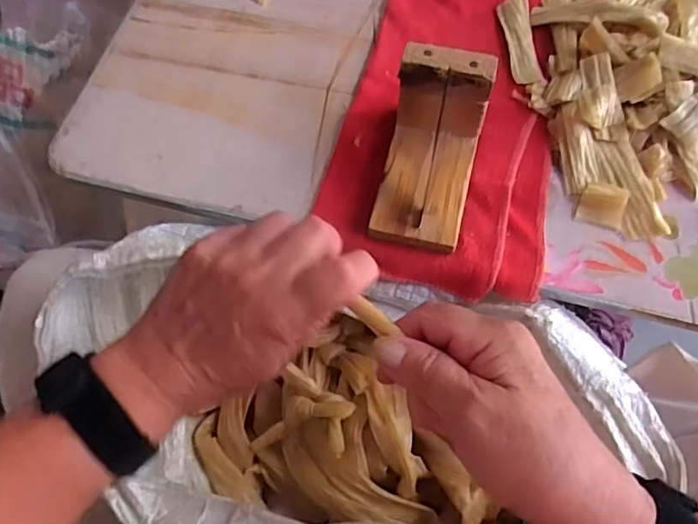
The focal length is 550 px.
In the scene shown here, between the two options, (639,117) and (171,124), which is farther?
(171,124)

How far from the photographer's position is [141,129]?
434mm

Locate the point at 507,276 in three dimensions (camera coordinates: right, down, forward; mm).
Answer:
(108, 10, 366)

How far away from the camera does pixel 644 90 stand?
1.259ft

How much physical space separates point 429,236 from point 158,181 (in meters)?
0.205

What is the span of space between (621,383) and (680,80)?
0.224m

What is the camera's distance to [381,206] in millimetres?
374

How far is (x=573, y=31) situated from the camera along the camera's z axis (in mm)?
424

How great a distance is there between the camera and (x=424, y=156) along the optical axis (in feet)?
1.263

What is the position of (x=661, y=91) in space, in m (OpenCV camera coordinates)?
(0.231, -0.125, 0.387)

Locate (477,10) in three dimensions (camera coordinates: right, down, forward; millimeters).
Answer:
(108, -210, 451)

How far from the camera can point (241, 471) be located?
1.366 ft

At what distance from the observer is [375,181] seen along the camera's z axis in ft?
1.282

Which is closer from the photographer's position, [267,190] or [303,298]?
[303,298]

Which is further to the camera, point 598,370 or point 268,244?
point 598,370

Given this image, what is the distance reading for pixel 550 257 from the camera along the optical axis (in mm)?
373

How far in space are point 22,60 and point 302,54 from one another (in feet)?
1.129

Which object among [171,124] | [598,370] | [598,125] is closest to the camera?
[598,370]

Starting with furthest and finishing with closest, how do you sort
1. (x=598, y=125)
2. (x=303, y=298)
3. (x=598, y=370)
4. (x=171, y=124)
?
(x=171, y=124) > (x=598, y=125) > (x=598, y=370) > (x=303, y=298)

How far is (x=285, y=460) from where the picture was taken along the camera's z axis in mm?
417

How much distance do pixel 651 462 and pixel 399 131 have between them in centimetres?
27.5

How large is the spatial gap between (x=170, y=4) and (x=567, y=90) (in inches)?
13.23

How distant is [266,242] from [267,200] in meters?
0.112
